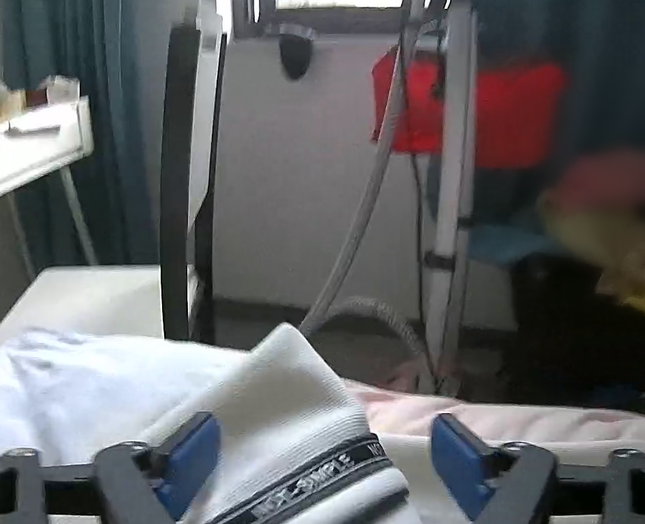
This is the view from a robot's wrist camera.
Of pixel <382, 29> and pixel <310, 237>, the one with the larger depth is pixel <310, 237>.
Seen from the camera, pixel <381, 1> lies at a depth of one hundred twenty-three centimetres.
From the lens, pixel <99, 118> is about one hundred forty-two centimetres away.
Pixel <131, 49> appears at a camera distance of one hundred thirty-eight centimetres.
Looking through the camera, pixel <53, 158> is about one hundred twenty-nine centimetres away.
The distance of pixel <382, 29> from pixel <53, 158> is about ninety-seven centimetres.
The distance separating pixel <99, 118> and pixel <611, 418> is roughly one hundred fifty-four centimetres.
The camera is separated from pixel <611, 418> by twenty-nine centimetres.
